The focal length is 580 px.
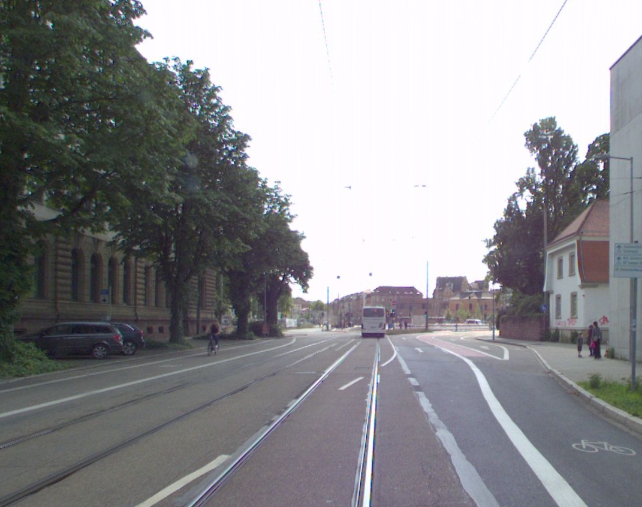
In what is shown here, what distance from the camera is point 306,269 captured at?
61169mm

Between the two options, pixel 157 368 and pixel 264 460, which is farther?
pixel 157 368

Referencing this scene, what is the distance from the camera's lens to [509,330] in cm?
5956

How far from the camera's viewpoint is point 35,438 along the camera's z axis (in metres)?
7.91

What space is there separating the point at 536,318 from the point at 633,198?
26377mm

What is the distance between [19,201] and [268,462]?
14455 millimetres

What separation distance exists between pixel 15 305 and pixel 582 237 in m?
35.6

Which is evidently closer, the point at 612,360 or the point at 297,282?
the point at 612,360

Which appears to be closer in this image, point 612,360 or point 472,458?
point 472,458

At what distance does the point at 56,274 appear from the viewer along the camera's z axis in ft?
107

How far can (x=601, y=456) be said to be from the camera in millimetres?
6418

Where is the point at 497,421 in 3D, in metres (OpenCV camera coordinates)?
(2.87, 2.65, 8.80)

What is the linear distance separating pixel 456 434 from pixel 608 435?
7.58ft

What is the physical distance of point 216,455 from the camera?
6749 millimetres

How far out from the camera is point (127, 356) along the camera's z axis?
2698 centimetres

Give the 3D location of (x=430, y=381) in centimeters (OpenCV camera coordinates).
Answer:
(297, 337, 1492)

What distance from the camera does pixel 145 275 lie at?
150 feet

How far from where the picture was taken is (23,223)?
19838mm

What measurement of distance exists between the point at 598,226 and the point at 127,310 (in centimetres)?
3401

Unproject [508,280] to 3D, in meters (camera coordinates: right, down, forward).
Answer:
(21.42, 2.97, 63.32)

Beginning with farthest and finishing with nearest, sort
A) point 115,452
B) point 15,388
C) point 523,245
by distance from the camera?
point 523,245
point 15,388
point 115,452

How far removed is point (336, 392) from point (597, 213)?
37231 millimetres

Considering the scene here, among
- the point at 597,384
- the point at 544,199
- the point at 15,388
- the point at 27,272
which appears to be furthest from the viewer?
the point at 544,199
